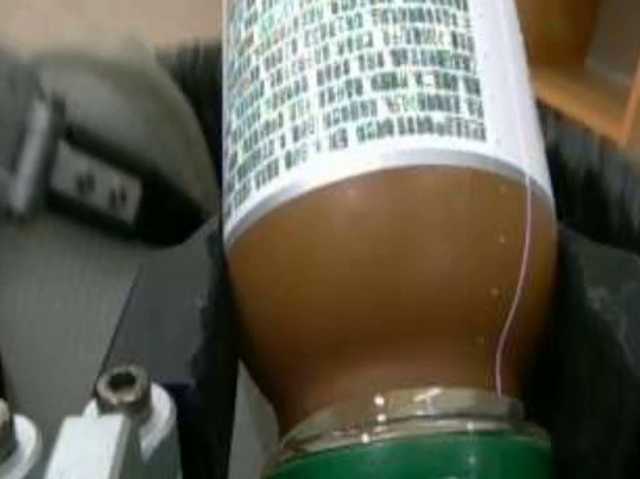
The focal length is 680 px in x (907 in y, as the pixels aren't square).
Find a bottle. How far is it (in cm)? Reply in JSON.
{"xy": [393, 230], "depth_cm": 9.6}
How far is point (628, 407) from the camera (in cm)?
8.8
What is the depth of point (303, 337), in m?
0.101
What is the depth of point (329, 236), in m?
0.098
